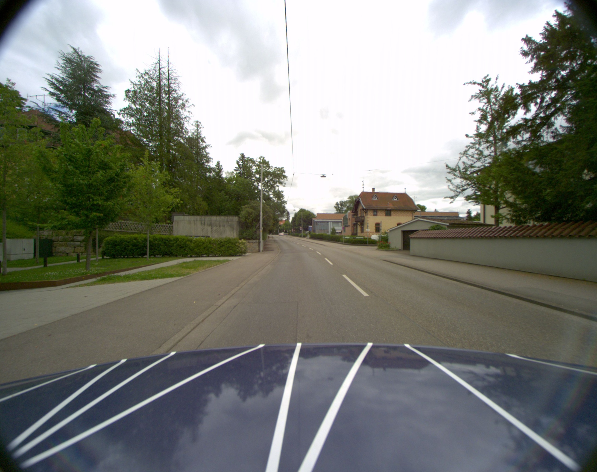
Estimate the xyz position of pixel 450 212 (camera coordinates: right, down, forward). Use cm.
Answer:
(4540, -784, 6322)

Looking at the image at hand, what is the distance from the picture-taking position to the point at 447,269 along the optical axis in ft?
33.2

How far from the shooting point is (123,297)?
5.75m

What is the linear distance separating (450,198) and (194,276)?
20589mm

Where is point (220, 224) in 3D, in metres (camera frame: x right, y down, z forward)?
(-7.43, -1.26, 19.73)

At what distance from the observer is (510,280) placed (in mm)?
7401

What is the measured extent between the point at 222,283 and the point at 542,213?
12.0 m

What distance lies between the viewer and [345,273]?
9.43 meters

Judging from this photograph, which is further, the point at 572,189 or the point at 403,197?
the point at 403,197

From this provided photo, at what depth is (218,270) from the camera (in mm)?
10494

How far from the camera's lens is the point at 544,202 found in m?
8.10

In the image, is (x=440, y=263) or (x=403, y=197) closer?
(x=440, y=263)

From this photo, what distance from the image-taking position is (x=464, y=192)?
1757 cm

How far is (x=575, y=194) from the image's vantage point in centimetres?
642

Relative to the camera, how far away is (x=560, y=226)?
7.72m

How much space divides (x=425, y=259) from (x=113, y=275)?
17.2 metres

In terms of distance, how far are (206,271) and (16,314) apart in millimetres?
5760

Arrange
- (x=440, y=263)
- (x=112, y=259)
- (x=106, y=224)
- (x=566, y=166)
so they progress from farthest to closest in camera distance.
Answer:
(x=112, y=259), (x=440, y=263), (x=106, y=224), (x=566, y=166)

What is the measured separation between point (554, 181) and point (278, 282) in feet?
34.8

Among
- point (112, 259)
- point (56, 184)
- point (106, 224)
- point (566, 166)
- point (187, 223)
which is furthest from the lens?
point (187, 223)

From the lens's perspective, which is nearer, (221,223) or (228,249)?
(228,249)

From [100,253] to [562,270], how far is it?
23649mm

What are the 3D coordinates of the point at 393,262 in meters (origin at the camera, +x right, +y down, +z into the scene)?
(5.96, 1.51, 13.25)
